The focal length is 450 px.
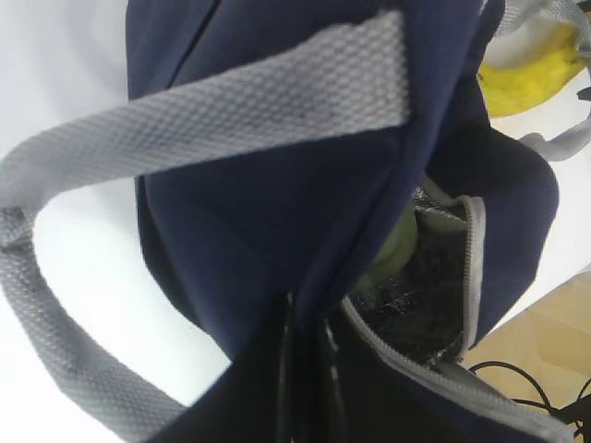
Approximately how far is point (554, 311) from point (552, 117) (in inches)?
38.63

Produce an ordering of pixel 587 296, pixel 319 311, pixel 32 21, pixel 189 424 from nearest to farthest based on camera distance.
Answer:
pixel 189 424
pixel 319 311
pixel 32 21
pixel 587 296

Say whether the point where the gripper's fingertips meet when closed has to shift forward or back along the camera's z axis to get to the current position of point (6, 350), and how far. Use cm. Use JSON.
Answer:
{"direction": "forward", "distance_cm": 12.2}

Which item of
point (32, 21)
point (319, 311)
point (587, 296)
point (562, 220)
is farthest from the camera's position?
point (587, 296)

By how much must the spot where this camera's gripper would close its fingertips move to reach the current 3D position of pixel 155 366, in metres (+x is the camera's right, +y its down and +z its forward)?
(-0.085, 0.064, 0.151)

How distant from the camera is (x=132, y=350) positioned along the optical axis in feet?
0.87

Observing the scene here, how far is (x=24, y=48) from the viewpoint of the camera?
235mm

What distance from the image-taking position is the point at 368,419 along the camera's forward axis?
6.6 cm

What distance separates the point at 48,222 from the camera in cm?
24.5

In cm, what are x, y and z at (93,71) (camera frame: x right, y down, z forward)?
(-10.9, -7.3, 24.7)

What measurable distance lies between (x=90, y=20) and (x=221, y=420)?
0.24 metres

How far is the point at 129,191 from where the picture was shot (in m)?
0.26

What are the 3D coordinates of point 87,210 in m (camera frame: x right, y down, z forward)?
(-0.114, 0.003, 0.251)

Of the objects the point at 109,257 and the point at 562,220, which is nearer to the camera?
the point at 109,257

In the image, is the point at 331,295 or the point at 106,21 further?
the point at 106,21

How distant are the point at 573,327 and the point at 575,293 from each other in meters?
0.09

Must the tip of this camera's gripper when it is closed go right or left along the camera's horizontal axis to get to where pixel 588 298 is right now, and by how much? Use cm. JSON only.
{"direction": "right", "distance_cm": 76.9}

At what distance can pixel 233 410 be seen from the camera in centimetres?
6.8

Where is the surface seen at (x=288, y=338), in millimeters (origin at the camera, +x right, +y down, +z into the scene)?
(-1, 27, 92)

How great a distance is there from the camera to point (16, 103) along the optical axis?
0.23 m

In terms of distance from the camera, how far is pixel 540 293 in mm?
382

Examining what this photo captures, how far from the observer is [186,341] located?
0.908 feet

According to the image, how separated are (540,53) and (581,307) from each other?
1.09 m

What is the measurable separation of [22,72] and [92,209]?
0.08 meters

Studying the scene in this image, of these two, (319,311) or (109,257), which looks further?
(109,257)

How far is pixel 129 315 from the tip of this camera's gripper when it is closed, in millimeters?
176

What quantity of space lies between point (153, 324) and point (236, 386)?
21.1 centimetres
